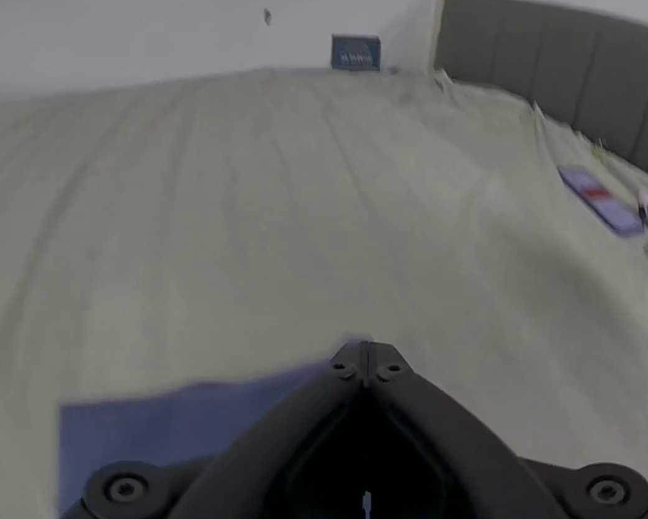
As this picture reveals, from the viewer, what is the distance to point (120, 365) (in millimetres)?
241

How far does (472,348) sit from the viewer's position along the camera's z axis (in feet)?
0.889

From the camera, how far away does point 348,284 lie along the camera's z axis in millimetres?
321

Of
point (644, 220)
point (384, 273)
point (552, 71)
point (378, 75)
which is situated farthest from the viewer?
point (378, 75)

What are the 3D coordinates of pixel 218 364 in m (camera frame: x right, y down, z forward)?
(-0.080, 0.080, 0.255)

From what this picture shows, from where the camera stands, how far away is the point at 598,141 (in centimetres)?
52.7

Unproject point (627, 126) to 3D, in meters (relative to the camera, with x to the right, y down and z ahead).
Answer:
(0.563, -0.223, 0.451)

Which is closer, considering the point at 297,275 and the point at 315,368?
the point at 315,368

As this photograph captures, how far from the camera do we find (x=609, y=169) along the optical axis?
0.485 metres

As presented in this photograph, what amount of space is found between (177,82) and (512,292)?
3.221 feet

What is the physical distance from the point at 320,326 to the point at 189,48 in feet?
3.298

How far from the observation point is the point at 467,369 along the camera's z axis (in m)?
0.257

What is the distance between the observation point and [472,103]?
0.733 m

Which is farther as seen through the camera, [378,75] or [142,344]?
[378,75]

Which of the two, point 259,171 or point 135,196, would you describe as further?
point 259,171

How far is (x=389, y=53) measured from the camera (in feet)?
3.522

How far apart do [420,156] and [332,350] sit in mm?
365

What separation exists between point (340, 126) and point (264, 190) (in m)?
0.247

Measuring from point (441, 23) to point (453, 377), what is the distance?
1153mm

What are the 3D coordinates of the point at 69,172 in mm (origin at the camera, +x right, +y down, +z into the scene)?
(-385, -107, 431)

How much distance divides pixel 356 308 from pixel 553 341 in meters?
0.182

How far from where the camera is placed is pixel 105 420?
205mm

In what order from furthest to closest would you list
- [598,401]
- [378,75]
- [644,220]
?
1. [378,75]
2. [644,220]
3. [598,401]
